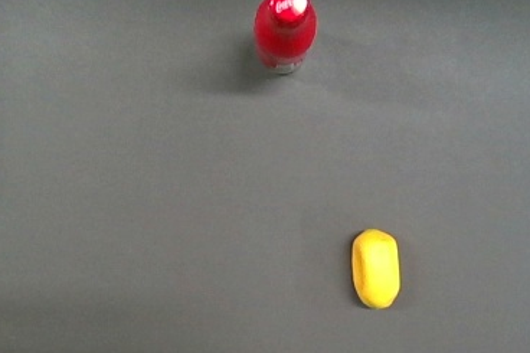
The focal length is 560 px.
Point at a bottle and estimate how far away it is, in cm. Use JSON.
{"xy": [285, 18], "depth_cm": 37.6}
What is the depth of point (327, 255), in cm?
59.4
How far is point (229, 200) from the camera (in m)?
0.583
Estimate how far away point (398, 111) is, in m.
0.568
